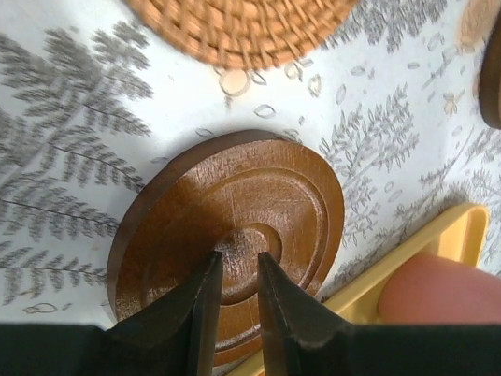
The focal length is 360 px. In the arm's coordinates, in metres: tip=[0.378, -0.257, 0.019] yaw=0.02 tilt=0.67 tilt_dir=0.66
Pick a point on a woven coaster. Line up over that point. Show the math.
Woven coaster: at (228, 23)
Spot straight below the gripper: (237, 256)
Offset right in the image ~ -0.002 m
Offset up in the image ~ 0.085 m
Image right, in the arm's axes = (cos(yaw), sin(yaw)) = (cos(0.02), sin(0.02)) = (1.000, 0.020)
Image up, in the arm's axes = (-sin(yaw), cos(yaw)) = (-0.020, 1.000)
Move = offset right * image right + offset up * image up = -0.002 * (1.000, 0.020) + 0.085 * (-0.020, 1.000) = (-0.004, 0.085) m
New position = tip + move = (0.378, -0.257) + (-0.004, 0.085) = (0.374, -0.172) m
Length of the move = sqrt((-0.004)**2 + 0.085**2) = 0.085 m
Lined up to begin with (within 0.02 m)? 0.085 >= 0.02, so no
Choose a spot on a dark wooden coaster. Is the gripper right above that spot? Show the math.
Dark wooden coaster: at (247, 194)
Spot straight below the gripper: (237, 256)
Offset right in the image ~ 0.004 m
Offset up in the image ~ 0.028 m
Image right, in the arm's axes = (cos(yaw), sin(yaw)) = (cos(0.02), sin(0.02)) = (1.000, 0.020)
Image up, in the arm's axes = (-sin(yaw), cos(yaw)) = (-0.020, 1.000)
Move = offset right * image right + offset up * image up = 0.004 * (1.000, 0.020) + 0.028 * (-0.020, 1.000) = (0.003, 0.028) m
New position = tip + move = (0.378, -0.257) + (0.003, 0.028) = (0.381, -0.229) m
Length of the move = sqrt(0.003**2 + 0.028**2) = 0.028 m
Lined up (within 0.02 m)? 0.028 >= 0.02, so no
